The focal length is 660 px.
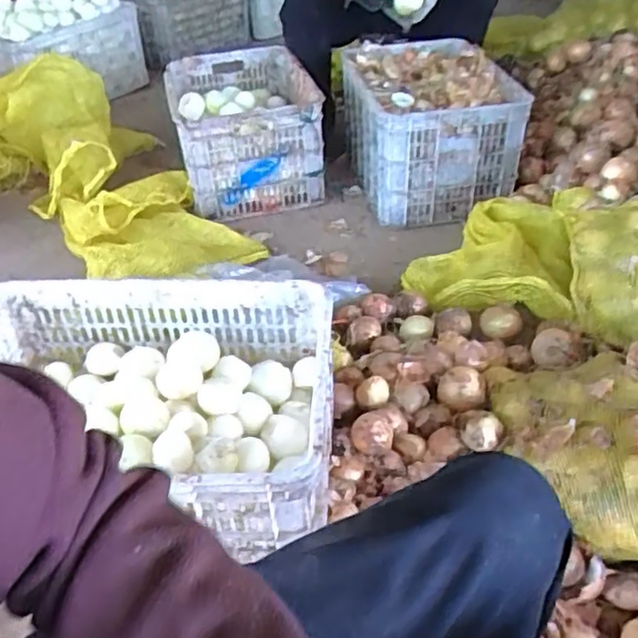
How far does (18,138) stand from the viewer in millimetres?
1757

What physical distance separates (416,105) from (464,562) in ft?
3.765

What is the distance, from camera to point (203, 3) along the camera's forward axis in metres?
2.395

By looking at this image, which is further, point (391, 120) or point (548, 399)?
point (391, 120)

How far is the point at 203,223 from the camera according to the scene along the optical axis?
4.944 feet

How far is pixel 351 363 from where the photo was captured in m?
1.141

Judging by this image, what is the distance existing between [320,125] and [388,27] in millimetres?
370

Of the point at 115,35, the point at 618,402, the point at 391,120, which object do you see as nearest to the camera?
the point at 618,402

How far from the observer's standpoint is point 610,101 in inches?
55.93

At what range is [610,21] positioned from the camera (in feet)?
5.806

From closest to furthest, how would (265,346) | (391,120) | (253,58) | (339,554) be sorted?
(339,554) < (265,346) < (391,120) < (253,58)

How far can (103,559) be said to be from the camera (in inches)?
10.39

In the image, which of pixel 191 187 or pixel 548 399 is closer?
pixel 548 399

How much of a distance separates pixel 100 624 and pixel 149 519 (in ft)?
0.151

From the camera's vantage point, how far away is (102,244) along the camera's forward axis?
1424 millimetres

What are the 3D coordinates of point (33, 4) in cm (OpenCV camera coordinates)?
(-95.4, -104.9, 218.8)

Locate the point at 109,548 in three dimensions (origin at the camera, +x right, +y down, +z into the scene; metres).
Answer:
(-0.084, 0.092, 0.263)

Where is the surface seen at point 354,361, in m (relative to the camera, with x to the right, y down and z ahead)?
(0.061, 0.074, 1.146)

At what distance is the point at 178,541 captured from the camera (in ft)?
0.873

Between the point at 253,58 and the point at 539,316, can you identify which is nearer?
the point at 539,316

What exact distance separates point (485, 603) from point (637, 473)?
52.7 cm

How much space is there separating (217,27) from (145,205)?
1206mm

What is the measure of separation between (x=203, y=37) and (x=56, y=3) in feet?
1.711
